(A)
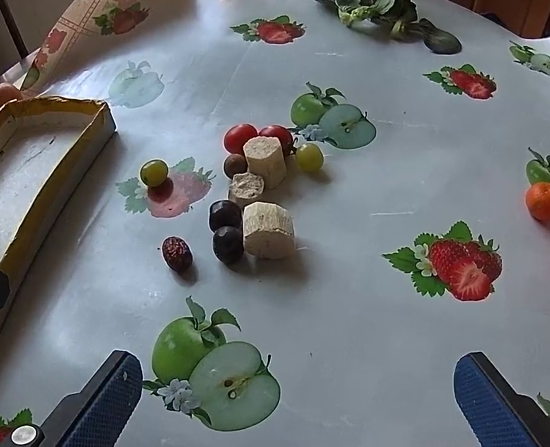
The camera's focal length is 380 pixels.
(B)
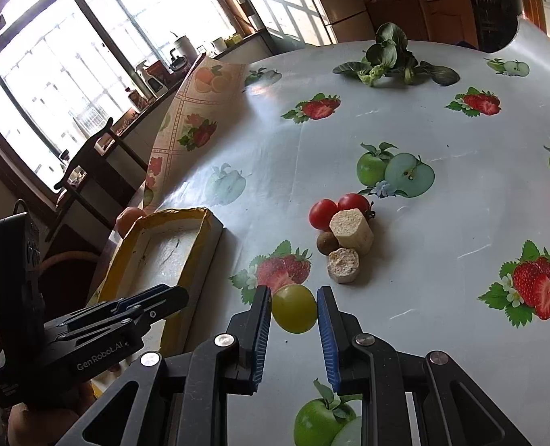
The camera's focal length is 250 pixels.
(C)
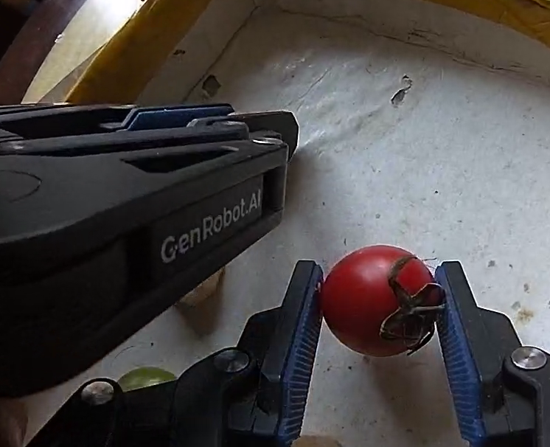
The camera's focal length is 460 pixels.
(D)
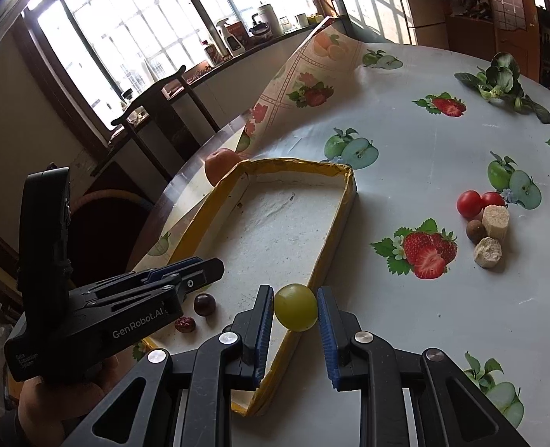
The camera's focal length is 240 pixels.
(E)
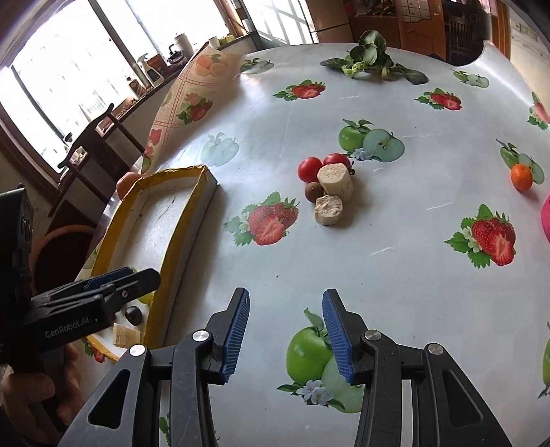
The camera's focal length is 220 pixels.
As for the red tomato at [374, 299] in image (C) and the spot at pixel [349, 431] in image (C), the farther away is the spot at pixel [349, 431] in image (C).
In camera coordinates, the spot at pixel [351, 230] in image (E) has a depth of 210 millimetres.
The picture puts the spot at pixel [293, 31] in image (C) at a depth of 191 millimetres.
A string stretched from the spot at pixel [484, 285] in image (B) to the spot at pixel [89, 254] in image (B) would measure 1533 millimetres.
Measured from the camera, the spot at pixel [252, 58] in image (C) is 194 millimetres away.
